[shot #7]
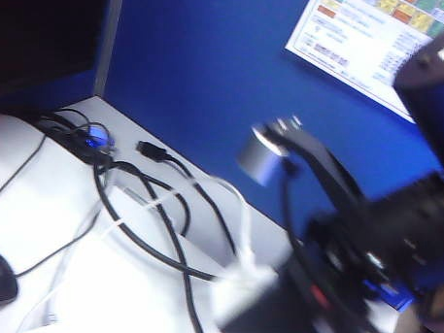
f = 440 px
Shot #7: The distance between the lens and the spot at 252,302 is 26 cm.
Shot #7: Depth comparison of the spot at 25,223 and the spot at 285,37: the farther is the spot at 285,37.
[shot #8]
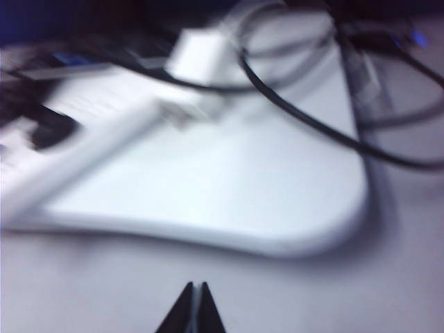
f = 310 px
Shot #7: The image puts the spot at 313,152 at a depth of 25 cm.
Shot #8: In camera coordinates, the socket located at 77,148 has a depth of 23 cm.
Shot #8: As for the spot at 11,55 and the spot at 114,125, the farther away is the spot at 11,55.
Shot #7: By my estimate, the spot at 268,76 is 57 cm from the camera.
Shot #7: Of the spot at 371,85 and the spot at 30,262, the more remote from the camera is the spot at 371,85.
